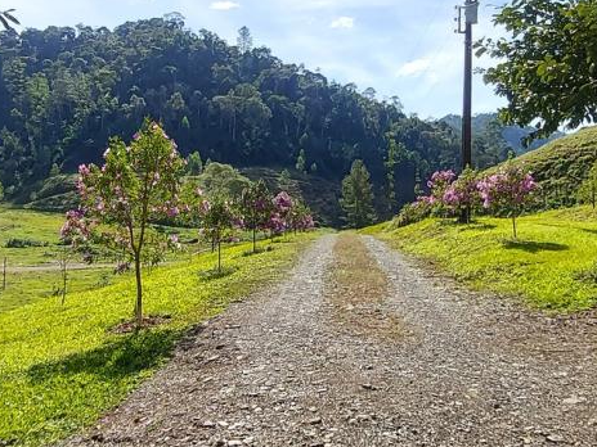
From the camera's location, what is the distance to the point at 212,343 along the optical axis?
10.2 m

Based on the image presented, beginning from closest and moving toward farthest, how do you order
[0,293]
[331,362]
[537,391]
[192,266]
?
1. [537,391]
2. [331,362]
3. [192,266]
4. [0,293]

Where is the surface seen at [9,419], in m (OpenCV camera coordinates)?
(-3.03, 2.12, 7.11)

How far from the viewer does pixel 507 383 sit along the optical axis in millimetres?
6964

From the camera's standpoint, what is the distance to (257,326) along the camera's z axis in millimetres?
11328

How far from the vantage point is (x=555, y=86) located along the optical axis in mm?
8217

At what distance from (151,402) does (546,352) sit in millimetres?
5222

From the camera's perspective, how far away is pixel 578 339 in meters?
8.77

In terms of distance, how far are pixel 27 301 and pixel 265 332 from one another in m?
31.4

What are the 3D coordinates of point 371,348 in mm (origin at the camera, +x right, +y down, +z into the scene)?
(1169, 1852, 9028)

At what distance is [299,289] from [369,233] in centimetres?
3523

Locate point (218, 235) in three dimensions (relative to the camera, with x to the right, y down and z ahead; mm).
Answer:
(-3260, 528, 27989)

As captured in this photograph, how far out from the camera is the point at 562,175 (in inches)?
1726

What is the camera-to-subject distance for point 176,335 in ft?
36.8

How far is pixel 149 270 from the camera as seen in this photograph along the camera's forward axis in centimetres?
3525

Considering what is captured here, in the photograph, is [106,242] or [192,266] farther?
[192,266]

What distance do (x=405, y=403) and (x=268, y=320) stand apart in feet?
18.7

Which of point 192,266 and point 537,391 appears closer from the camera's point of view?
point 537,391

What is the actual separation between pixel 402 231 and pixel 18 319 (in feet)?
81.5

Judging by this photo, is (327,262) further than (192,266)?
No

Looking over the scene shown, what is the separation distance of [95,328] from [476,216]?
26.0 metres

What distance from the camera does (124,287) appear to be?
24.5m

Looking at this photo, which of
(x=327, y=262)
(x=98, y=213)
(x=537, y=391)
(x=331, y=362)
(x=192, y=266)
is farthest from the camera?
(x=192, y=266)
